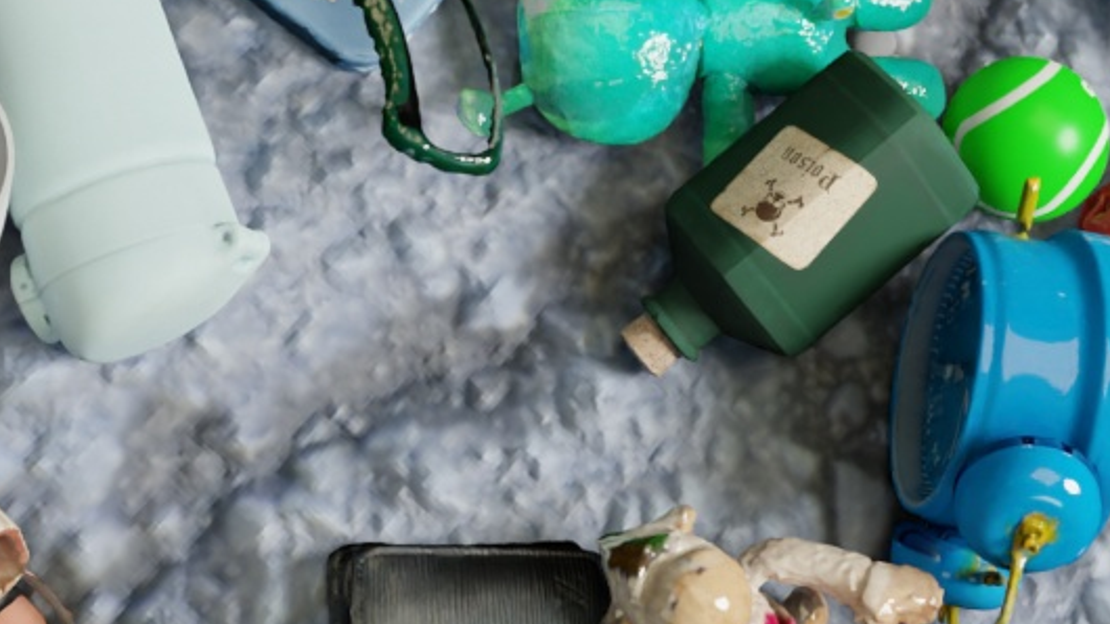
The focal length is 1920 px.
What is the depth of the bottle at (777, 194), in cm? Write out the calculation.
Endpoints: (637, 358), (930, 115)
True size ≈ 13.5 cm
Size in pixels = √((930 - 637)² + (358 - 115)²) = 381 px
Distance from the camera = focal length × true size / size in pixels = 1920 × 13.5 / 381 = 68.0 cm
